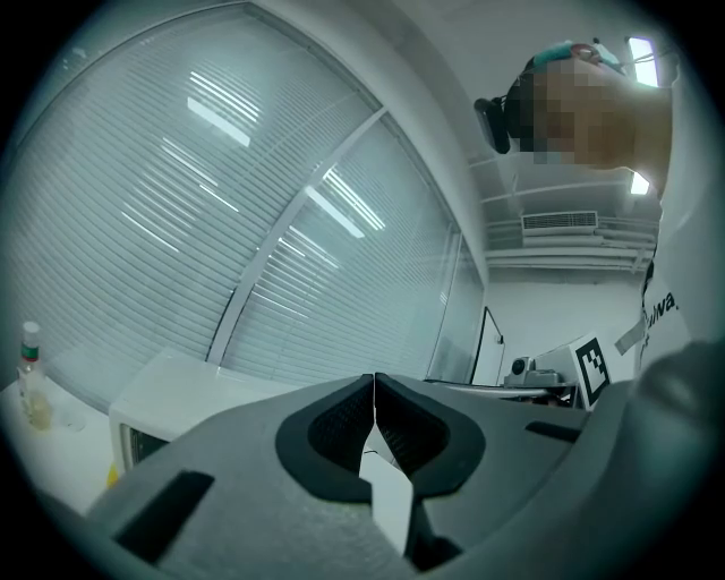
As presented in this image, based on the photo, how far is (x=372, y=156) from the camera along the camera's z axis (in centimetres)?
63.2

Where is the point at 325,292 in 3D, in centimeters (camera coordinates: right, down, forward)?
(-12.7, 0.8, 52.8)

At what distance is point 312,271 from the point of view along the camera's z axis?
0.494 meters

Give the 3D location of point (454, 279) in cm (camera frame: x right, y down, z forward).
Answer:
(66.8, -8.4, 120.2)

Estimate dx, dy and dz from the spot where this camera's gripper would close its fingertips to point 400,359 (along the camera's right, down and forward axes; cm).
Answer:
(16.2, 28.9, 69.0)

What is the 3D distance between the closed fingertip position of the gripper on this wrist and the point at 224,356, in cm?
42.9

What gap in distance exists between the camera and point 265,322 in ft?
1.340

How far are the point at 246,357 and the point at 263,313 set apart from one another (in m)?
0.125

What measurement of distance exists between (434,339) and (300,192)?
41.23 inches

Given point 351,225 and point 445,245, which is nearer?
point 351,225

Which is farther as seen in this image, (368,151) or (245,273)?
(368,151)

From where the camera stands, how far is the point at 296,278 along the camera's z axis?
0.462 metres

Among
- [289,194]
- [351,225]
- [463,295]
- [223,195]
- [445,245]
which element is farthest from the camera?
[463,295]

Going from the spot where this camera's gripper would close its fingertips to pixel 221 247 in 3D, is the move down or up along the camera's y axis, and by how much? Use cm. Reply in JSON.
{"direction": "up", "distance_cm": 15.5}

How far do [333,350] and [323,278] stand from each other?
0.245m

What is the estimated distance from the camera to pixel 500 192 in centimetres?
171.3

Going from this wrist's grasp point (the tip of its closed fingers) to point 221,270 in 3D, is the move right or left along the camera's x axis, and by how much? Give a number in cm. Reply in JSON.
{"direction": "left", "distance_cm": 34.7}

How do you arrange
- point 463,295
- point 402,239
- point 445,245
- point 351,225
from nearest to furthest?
point 351,225 < point 402,239 < point 445,245 < point 463,295

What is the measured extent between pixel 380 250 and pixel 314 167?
0.388 meters

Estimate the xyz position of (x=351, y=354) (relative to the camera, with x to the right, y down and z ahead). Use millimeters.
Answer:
(-52, 234, 604)

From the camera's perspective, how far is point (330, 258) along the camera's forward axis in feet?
1.747

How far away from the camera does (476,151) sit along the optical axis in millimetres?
1453

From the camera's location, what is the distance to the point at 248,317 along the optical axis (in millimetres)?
377

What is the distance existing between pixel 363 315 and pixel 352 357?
0.162 metres

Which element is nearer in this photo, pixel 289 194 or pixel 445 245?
pixel 289 194

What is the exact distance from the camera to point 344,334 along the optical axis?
22.97 inches

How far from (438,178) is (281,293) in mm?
1251
